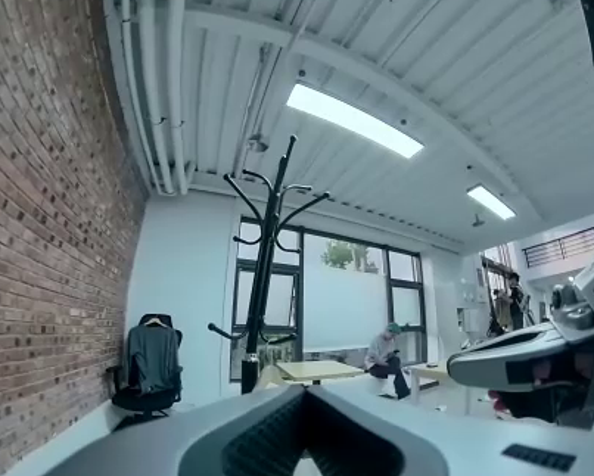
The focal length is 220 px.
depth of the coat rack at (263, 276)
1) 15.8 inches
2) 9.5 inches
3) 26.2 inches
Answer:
3
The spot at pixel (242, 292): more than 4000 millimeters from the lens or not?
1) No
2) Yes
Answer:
1
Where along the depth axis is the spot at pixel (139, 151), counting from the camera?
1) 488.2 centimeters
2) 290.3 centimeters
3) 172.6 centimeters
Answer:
3
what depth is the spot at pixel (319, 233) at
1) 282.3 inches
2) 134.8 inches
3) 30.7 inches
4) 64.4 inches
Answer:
2
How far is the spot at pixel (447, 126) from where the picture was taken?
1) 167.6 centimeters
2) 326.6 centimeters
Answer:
1
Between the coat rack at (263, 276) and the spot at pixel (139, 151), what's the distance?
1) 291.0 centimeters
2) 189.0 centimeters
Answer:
2
